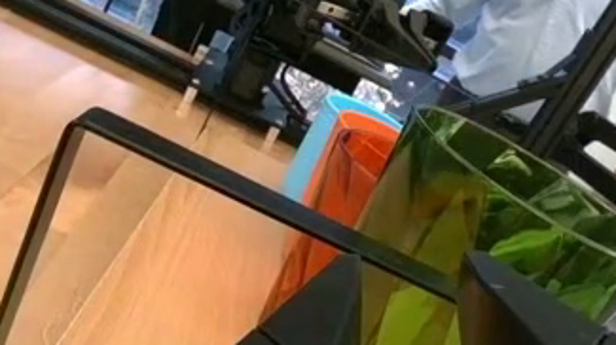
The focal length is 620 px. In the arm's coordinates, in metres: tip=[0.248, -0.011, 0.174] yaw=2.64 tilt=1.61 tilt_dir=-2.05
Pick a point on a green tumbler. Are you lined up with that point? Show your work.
Green tumbler: pixel (469, 198)
Going straight down, the gripper lands: below the image
Error right in the image ~ 0.023 m
Error up in the image ~ 0.060 m
Image right, in the arm's axes = (cos(yaw), sin(yaw)) = (cos(2.64), sin(2.64)) = (-0.877, 0.481)
Image up, in the arm's axes = (-sin(yaw), cos(yaw)) = (-0.481, -0.877)
Move = error right * image right + error up * image up = 0.023 * (-0.877, 0.481) + 0.060 * (-0.481, -0.877) = (-0.049, -0.042) m
Goal = tip + move = (0.248, -0.011) + (-0.049, -0.042) = (0.199, -0.053) m
Length of the move = sqrt((-0.049)**2 + (-0.042)**2) = 0.065 m
Lined up (within 0.02 m)? 0.065 >= 0.02, so no
